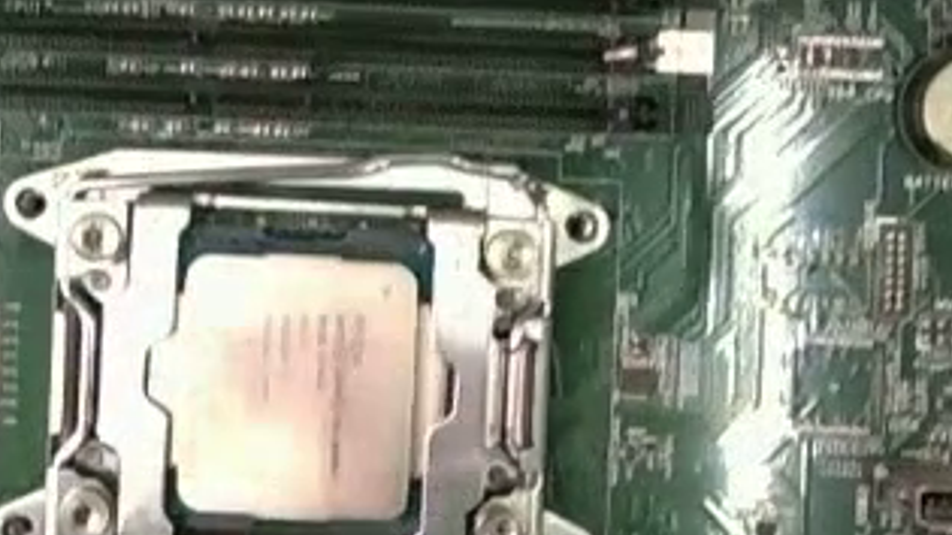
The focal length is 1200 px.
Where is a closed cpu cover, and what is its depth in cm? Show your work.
Pixel: (500, 370)
Endpoints: (52, 368), (544, 387)
Size in the image = √((544 − 52)² + (387 − 368)²) = 492 px
True size ≈ 8.2 cm
Depth = focal length × true size ÷ size in the image = 1200 × 8.2 ÷ 492 = 20.0 cm
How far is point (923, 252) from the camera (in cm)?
20.6
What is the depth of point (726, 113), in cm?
20.6
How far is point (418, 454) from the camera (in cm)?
19.9
